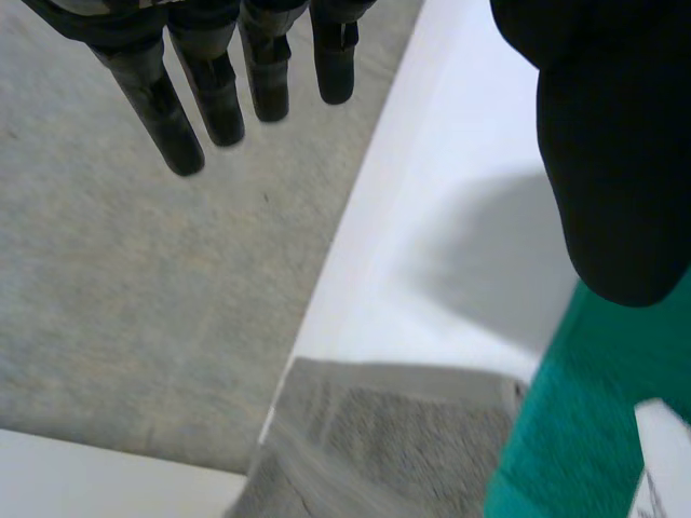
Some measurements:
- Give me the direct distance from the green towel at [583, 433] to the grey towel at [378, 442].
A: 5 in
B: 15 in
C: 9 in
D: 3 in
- A
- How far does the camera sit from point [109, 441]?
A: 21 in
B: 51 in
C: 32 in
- A
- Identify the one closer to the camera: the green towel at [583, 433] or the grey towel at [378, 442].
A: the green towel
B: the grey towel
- A
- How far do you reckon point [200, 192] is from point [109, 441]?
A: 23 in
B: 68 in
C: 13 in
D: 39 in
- C
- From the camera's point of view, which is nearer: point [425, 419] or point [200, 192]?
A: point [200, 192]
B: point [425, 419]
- B
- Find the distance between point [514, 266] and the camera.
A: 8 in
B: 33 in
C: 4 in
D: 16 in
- A
